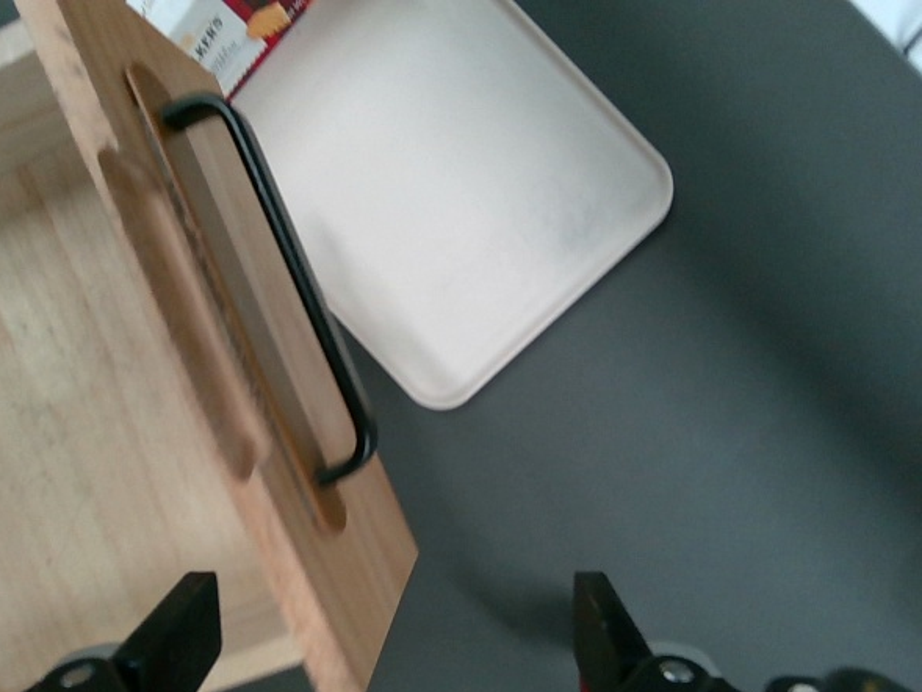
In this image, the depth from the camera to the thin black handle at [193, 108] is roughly 21 centimetres.
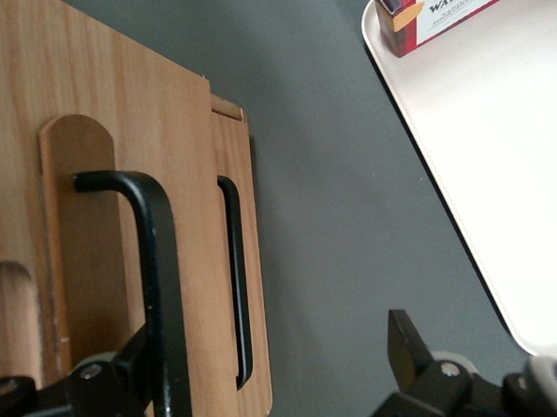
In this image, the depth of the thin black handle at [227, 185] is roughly 28 centimetres.
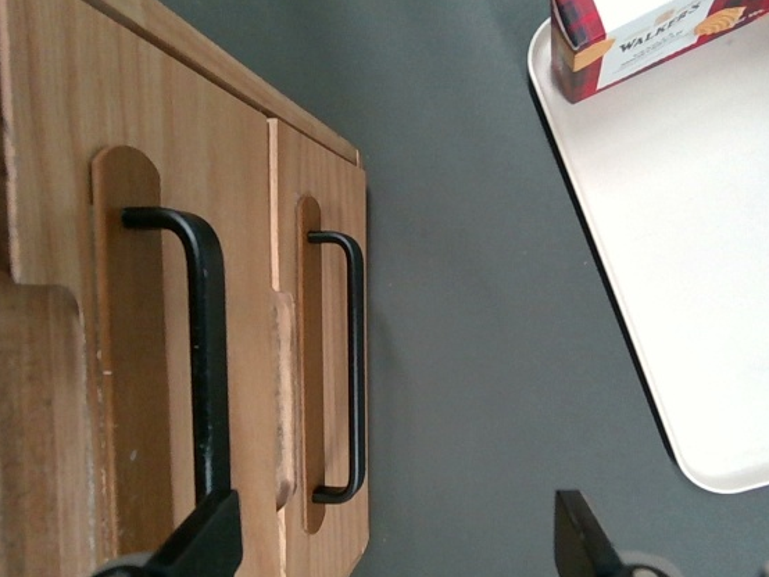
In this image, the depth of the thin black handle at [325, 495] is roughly 33 centimetres.
